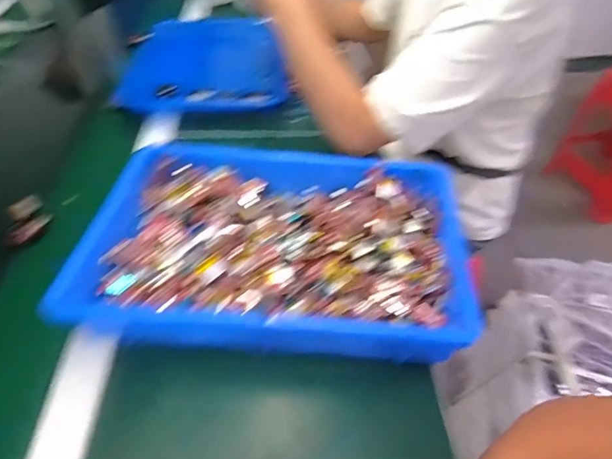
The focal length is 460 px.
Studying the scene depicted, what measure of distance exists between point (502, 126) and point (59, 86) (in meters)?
1.44

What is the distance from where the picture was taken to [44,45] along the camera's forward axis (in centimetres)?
142.1

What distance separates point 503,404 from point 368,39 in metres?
0.69

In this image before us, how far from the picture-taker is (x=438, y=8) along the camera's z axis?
0.65 metres

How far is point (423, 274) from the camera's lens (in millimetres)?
481

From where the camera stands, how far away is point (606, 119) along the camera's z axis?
1435 millimetres

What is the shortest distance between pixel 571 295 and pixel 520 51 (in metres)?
0.74

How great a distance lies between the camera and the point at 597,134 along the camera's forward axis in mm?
1473

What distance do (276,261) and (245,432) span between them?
0.18 metres

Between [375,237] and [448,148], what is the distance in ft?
1.11

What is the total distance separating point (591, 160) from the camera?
1.52m

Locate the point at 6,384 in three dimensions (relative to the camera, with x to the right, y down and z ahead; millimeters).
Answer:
(-294, 153, 478)

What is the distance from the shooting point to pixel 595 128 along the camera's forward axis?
4.814ft

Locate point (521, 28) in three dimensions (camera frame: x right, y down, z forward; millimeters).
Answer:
(255, -239, 525)

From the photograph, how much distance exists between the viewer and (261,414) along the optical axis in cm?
49.3

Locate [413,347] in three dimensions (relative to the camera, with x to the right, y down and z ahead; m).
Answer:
(0.095, 0.104, 0.406)

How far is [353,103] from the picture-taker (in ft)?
1.98

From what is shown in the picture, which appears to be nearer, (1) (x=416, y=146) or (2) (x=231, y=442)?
(2) (x=231, y=442)

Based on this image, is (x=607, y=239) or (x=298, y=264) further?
(x=607, y=239)

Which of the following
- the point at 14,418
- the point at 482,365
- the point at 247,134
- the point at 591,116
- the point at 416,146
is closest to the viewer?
the point at 14,418

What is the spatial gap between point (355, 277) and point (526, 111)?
423 millimetres

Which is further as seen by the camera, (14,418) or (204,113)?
(204,113)

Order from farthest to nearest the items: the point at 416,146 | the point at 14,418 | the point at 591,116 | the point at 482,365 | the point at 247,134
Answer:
the point at 591,116 → the point at 482,365 → the point at 247,134 → the point at 416,146 → the point at 14,418
